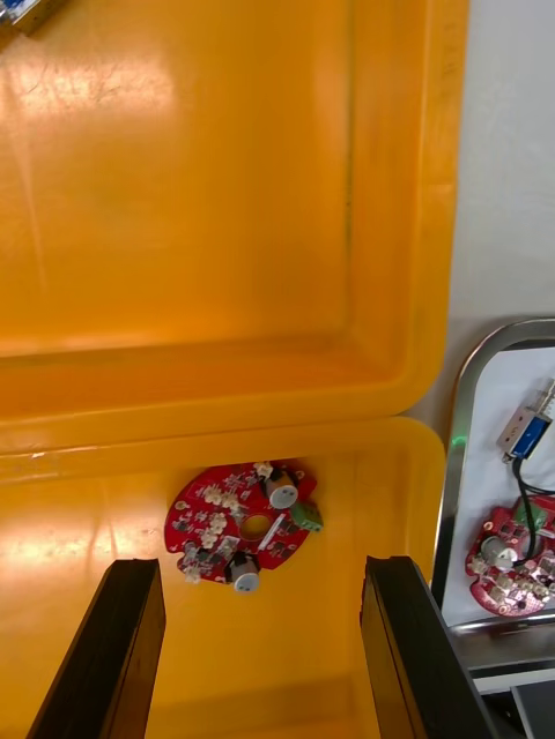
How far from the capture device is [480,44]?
214mm

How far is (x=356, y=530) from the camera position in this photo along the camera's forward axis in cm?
28.7

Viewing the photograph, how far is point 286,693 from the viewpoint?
33.1cm

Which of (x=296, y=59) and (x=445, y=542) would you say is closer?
(x=296, y=59)

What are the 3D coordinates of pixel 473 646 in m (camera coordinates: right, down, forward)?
(0.147, 0.205, 0.319)

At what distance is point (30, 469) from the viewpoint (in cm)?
18.1

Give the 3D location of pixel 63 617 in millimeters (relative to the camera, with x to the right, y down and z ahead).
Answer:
(-127, 162, 281)

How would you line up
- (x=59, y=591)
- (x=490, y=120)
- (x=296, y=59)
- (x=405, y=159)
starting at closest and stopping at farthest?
(x=405, y=159) < (x=296, y=59) < (x=490, y=120) < (x=59, y=591)

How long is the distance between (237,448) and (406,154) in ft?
0.435

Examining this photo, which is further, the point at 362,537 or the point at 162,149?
the point at 362,537

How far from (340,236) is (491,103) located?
3.90 inches

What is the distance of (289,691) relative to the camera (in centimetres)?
33.0

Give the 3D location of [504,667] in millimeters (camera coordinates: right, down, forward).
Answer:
(165, 214, 310)

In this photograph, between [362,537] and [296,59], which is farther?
[362,537]

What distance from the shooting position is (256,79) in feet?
0.671

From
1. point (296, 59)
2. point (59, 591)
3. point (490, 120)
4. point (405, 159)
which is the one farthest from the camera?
point (59, 591)

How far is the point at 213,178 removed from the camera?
215 mm

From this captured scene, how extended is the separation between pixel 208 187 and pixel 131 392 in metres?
0.103

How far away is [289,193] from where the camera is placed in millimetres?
222

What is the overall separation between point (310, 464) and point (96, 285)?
155 mm

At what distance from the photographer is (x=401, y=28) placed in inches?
6.45

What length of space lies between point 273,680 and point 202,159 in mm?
347

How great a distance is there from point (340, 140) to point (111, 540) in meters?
0.254
